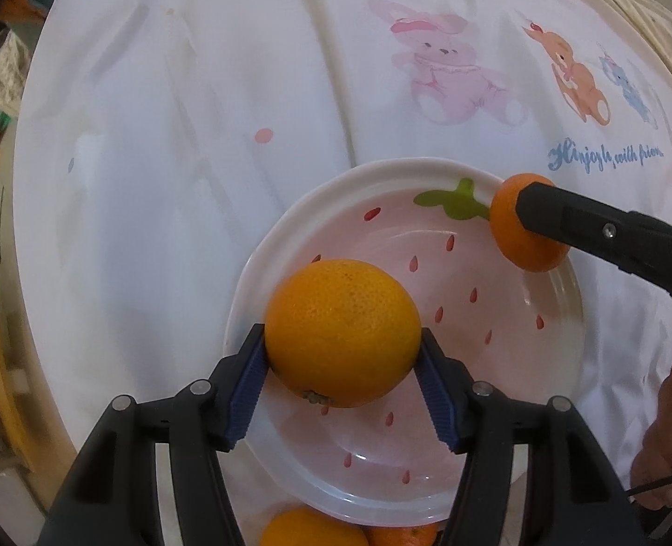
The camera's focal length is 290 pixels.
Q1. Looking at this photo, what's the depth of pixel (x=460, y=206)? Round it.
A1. Its depth is about 14 centimetres.

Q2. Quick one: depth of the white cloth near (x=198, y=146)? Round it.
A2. About 14 centimetres from the camera.

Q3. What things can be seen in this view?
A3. There are several orange fruits, a pink and white plate, a white cloth printed with cartoon animals, black gripper parts, and part of a hand at the right edge.

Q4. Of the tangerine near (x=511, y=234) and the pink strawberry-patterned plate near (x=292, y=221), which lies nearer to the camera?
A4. That would be the tangerine.

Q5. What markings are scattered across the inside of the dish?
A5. small red seed-shaped marks

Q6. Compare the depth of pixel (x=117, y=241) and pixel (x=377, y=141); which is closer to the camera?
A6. Pretty sure it's pixel (x=117, y=241).

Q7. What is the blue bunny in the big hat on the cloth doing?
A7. The bunny wearing the big hat is pink, not blue, and it appears to be sitting.

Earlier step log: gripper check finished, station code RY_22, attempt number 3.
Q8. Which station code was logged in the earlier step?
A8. RY_22

